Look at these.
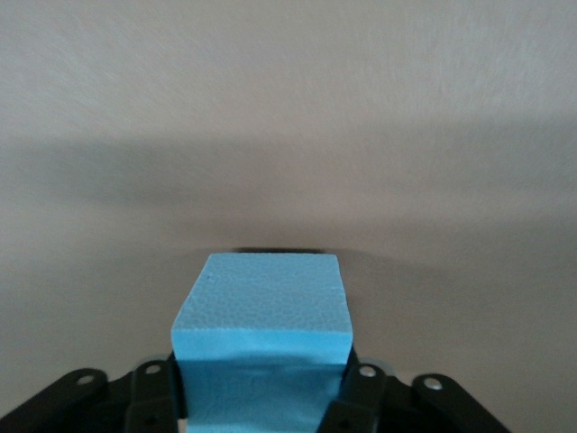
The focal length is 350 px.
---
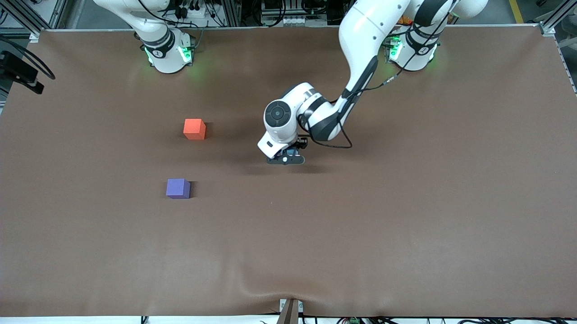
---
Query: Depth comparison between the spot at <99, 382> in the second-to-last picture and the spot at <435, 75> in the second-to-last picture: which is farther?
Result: the spot at <435, 75> in the second-to-last picture
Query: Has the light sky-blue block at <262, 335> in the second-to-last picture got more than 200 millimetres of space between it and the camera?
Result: no
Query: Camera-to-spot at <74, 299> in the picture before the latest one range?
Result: 182 millimetres
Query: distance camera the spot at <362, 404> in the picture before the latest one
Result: 93 millimetres
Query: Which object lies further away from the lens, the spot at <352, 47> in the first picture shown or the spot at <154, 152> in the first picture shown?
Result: the spot at <154, 152> in the first picture shown
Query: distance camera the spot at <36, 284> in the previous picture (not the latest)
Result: 181 millimetres
